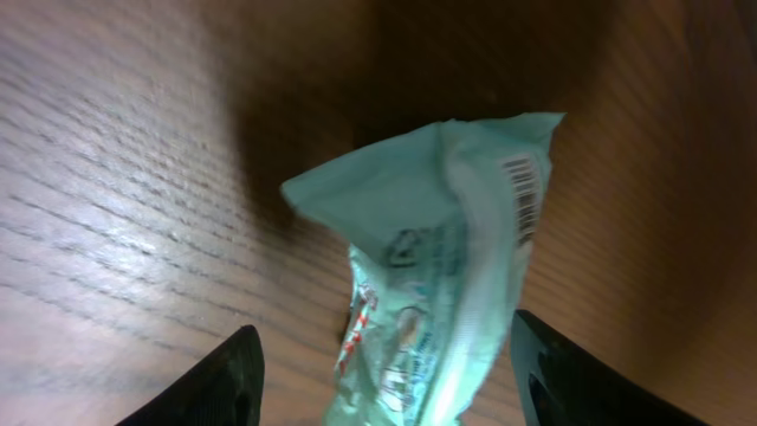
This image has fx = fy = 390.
Operator: Camera view: the pale green packet left or right of the gripper?
Robot: right
Operator: What is the depth gap between the gripper fingertips and the pale green packet, along the approach direction only in millimetres? Roughly is fine. Number only.
Robot: 15
Operator: I want to point straight at the pale green packet. In my camera view, up or down?
Robot: up
